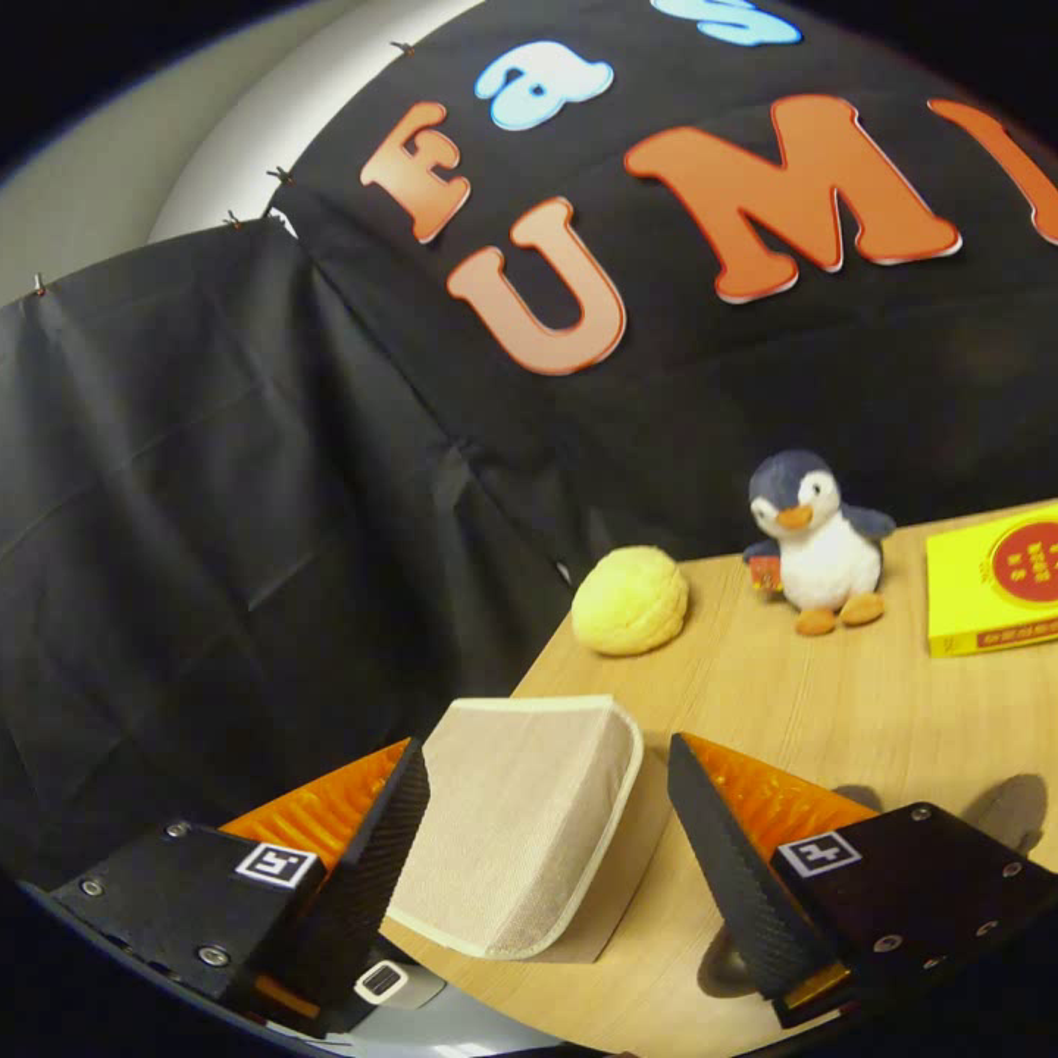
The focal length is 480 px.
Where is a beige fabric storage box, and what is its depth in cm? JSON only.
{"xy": [567, 817], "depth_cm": 27.9}
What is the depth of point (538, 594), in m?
1.157
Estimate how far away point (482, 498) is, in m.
1.084
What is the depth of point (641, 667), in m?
0.600
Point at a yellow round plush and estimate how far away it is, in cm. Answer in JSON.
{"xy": [632, 592], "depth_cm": 61.4}
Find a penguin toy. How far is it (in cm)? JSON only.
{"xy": [822, 534], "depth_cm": 44.2}
